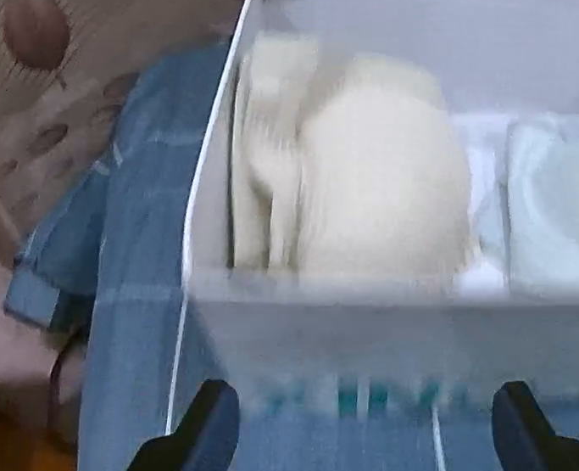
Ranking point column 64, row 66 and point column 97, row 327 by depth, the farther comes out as point column 64, row 66.
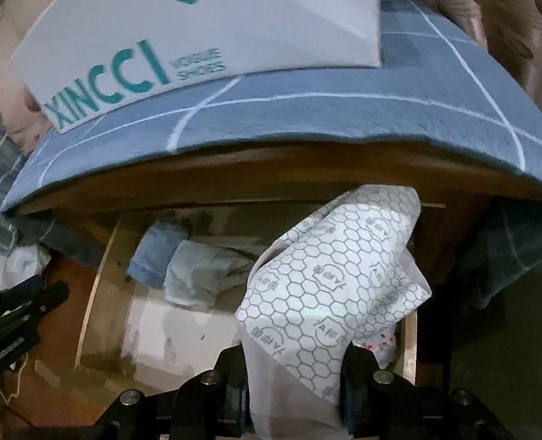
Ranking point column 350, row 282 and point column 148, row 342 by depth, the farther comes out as point column 148, row 342.
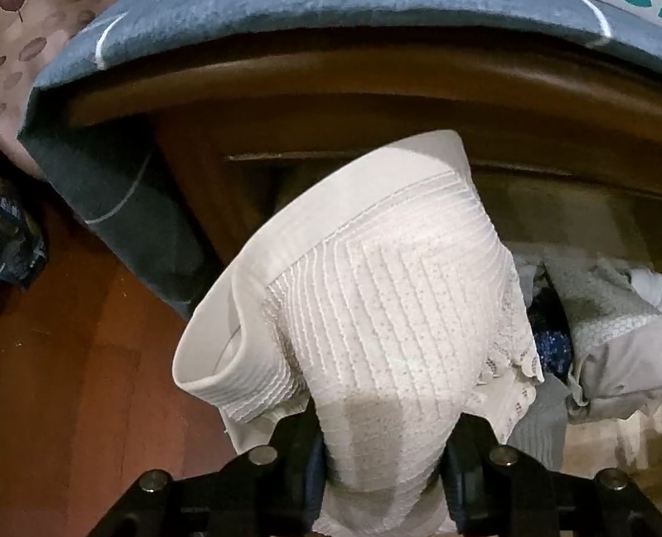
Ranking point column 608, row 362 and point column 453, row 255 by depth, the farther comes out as point column 608, row 362.
